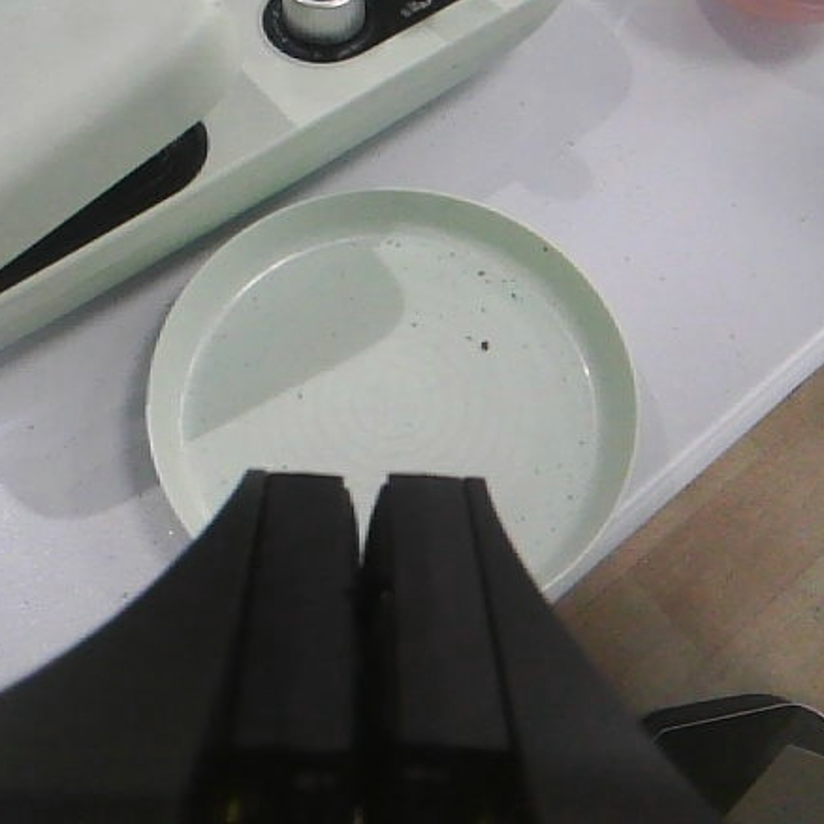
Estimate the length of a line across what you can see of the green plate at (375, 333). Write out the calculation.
Physical span ~ 18.5 cm
Opposite edges: (160, 337), (635, 415)
Apparent span = sqrt((635 - 160)**2 + (415 - 337)**2) = 481 px
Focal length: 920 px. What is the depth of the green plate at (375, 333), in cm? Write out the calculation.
Depth = focal length * physical span / apparent span = 920 * 18.5 / 481 = 35.4 cm
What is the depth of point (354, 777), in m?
0.071
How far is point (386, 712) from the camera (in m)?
0.073
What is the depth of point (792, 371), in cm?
37.9
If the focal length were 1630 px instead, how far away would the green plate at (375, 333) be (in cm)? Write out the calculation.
Depth = focal length * physical span / apparent span = 1630 * 18.5 / 481 = 62.7 cm
